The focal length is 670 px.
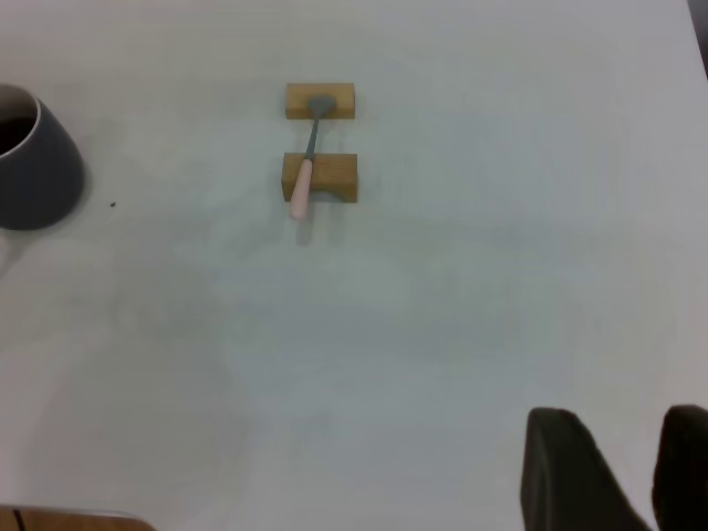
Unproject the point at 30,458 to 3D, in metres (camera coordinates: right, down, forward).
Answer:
(-0.215, 0.127, 0.459)

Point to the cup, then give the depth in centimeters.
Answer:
(33,166), 49.6 centimeters

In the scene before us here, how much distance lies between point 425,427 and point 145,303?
22.9 centimetres

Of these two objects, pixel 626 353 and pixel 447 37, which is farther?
pixel 447 37

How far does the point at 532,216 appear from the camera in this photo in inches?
21.84

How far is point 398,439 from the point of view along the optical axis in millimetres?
466

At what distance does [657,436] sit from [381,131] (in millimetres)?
328

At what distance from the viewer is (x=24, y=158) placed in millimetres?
485

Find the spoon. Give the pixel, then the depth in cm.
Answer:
[308,166], 54.2 cm

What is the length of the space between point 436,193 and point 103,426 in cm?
31.4

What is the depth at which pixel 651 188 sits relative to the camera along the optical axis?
568mm

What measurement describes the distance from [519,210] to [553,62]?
175mm

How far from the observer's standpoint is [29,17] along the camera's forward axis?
66.2 cm

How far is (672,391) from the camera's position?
48.4cm

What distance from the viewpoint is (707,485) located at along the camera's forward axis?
11.3 cm

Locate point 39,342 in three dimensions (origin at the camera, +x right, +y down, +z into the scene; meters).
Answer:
(-0.228, 0.052, 0.499)

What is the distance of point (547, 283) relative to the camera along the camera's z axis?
52.5 centimetres

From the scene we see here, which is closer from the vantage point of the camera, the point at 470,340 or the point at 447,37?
the point at 470,340
